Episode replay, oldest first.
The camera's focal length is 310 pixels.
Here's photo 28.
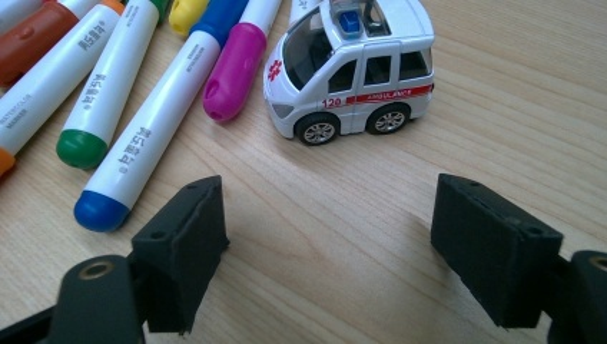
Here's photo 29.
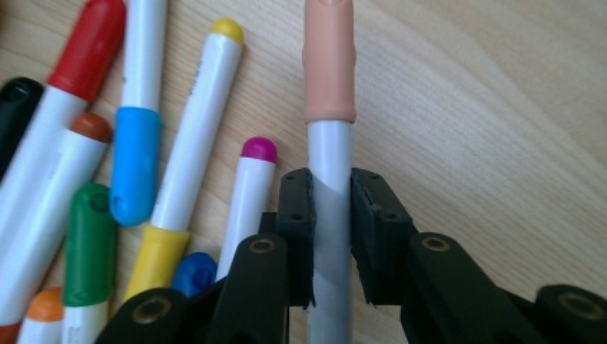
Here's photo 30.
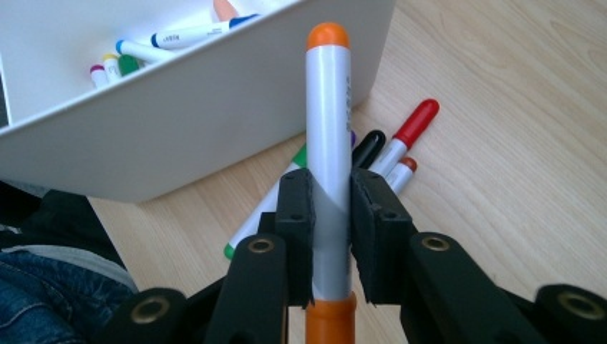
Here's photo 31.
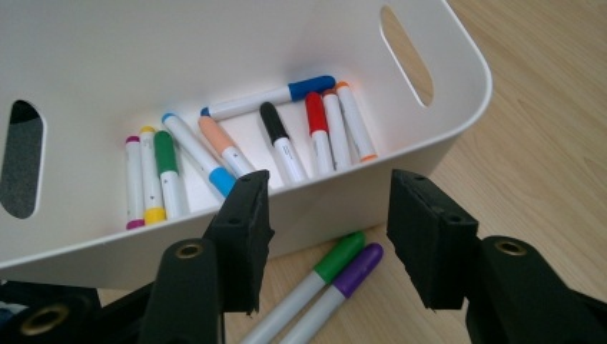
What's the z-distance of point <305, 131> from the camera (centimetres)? 29.6 cm
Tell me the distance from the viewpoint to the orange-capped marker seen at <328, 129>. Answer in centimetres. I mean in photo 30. 9.3 cm
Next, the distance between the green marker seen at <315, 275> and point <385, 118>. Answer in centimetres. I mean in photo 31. 13.8 cm
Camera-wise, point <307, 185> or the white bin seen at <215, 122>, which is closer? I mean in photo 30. point <307, 185>
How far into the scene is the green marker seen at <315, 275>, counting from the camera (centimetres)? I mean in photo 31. 23.1 cm
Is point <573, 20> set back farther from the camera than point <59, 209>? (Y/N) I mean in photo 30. N
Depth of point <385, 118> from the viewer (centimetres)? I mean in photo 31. 25.9 cm
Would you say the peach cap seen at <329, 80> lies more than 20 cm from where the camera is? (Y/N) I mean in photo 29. N
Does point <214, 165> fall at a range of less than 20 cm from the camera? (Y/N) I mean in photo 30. N
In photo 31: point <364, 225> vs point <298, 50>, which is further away point <298, 50>
